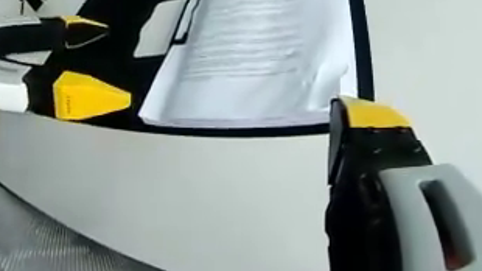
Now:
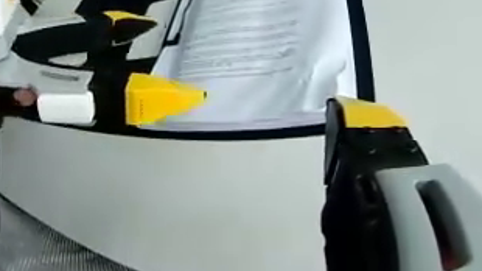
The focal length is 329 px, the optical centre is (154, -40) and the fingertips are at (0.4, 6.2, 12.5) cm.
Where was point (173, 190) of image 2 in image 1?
[178, 186]
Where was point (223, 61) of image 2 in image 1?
[229, 61]
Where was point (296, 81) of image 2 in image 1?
[300, 82]
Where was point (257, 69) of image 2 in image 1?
[263, 69]
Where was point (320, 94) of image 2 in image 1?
[324, 95]
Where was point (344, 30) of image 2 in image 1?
[347, 34]
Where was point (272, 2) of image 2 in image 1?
[278, 5]
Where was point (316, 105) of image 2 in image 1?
[320, 105]
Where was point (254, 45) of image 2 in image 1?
[260, 47]
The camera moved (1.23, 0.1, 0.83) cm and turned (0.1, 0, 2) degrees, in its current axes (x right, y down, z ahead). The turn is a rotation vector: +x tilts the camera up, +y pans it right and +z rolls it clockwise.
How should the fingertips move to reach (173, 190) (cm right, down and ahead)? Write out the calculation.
In image 1: (178, 186)
Lens distortion: too large to triangulate
Estimated depth ≈ 22.6 cm
Right of the camera ≈ 1.5 cm
Down from the camera ≈ 19.3 cm
Offset = (right, down, depth) − fingertips = (1.5, 19.3, 22.6) − (0.4, 6.2, 12.5) = (1.1, 13.1, 10.1) cm
Between the fingers? no
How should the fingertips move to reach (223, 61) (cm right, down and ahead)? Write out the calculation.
In image 1: (229, 61)
Lens distortion: too large to triangulate
Estimated depth ≈ 30.7 cm
Right of the camera ≈ 6.7 cm
Down from the camera ≈ 9.9 cm
Offset = (right, down, depth) − fingertips = (6.7, 9.9, 30.7) − (0.4, 6.2, 12.5) = (6.3, 3.7, 18.2) cm
Between the fingers? no
